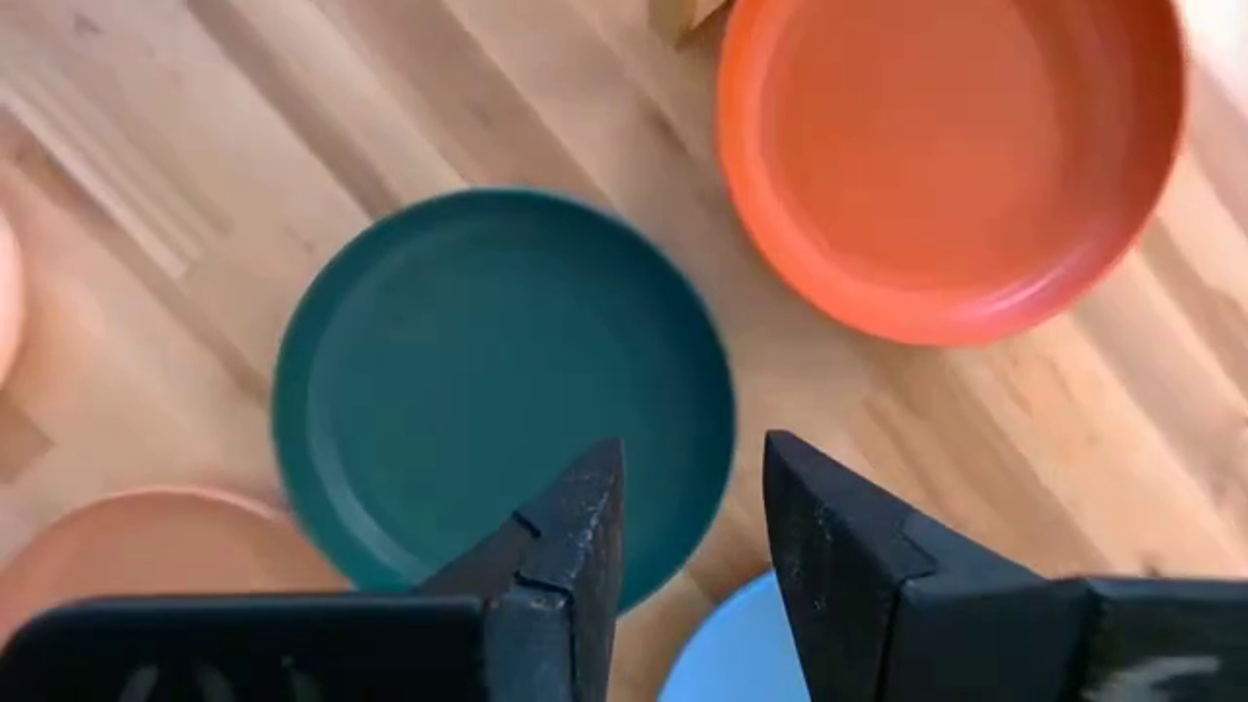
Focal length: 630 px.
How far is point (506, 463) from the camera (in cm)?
29.2
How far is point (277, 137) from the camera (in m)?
0.28
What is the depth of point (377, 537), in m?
0.29
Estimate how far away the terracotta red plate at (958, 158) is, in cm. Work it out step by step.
True size ≈ 19.0 cm
Edges: (724, 173), (1170, 173)
Apparent size = 1170 - 724 = 446 px
Depth = focal length * true size / apparent size = 630 * 19.0 / 446 = 26.8 cm
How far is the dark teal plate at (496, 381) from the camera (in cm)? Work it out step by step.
True size ≈ 19.6 cm
Edges: (275, 374), (734, 414)
Apparent size = sqrt((734 - 275)^2 + (414 - 374)^2) = 461 px
Depth = focal length * true size / apparent size = 630 * 19.6 / 461 = 26.8 cm
